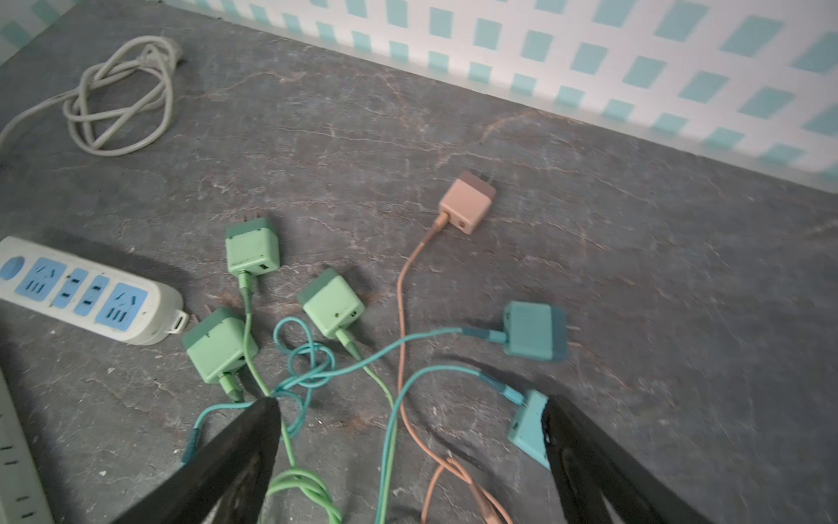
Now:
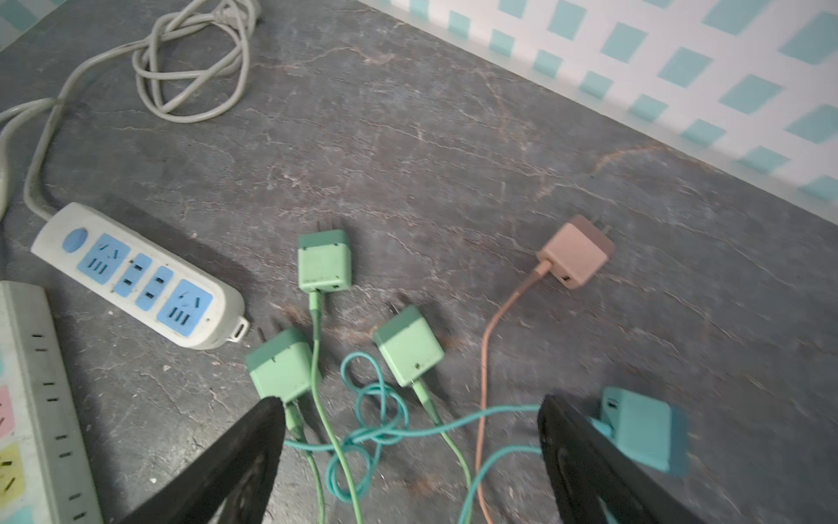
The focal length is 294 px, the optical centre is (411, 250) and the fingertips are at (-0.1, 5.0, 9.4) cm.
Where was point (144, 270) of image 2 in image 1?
[81, 282]
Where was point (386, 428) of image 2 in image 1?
[313, 372]
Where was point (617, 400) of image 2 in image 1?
[509, 311]
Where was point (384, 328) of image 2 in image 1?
[306, 290]
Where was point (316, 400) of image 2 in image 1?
[249, 365]
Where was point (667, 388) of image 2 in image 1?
[557, 299]
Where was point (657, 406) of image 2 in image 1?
[540, 308]
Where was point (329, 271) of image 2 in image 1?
[254, 252]
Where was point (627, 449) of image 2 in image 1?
[517, 346]
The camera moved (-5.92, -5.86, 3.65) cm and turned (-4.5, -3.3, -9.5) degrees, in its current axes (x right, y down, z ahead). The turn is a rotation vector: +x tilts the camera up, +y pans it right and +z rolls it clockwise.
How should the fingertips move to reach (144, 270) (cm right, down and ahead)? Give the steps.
Same point in image 1: (81, 282)
Lens distortion: small
Corrected for the turn = (81, 282) rotated by (4.5, 3.3, 9.5) degrees = (118, 207)
Shift in y = 207 - 270 = -63 px
Pixels from centre = 207 - 250 = -43 px
Depth = (focal length · move down - pixels from centre · move ahead) / shift = (294 · (-5.86) - (-43) · 3.65) / (-63) = (-1722.84 - (-156.95)) / (-63) = -1565.89 / (-63) = 24.9 cm
Right of the camera = (x - centre x) · depth / focal length = (144 - 411) · 24.9 / 294 = -22.6 cm
Down from the camera = (y - centre y) · depth / focal length = (270 - 250) · 24.9 / 294 = 1.7 cm
Offset = (right, down, depth) - fingertips = (-22.6, 1.7, 24.9) - (-0.1, 5.0, 9.4) = (-22.5, -3.3, 15.5) cm
Would the fingertips close on that exact spot? no
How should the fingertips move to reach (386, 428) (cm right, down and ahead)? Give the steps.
Same point in image 1: (313, 372)
Lens distortion: small
Corrected for the turn = (313, 372) rotated by (4.5, 3.3, 9.5) degrees = (318, 328)
Shift in y = 328 - 428 = -100 px
Pixels from centre = 328 - 250 = 78 px
Depth = (focal length · move down - pixels from centre · move ahead) / shift = (294 · (-5.86) - 78 · 3.65) / (-100) = (-1722.84 - 284.7) / (-100) = -2007.54 / (-100) = 20.1 cm
Right of the camera ≈ -1.7 cm
Down from the camera ≈ 11.5 cm
Offset = (right, down, depth) - fingertips = (-1.7, 11.5, 20.1) - (-0.1, 5.0, 9.4) = (-1.6, 6.5, 10.7) cm
Would the fingertips close on that exact spot? no
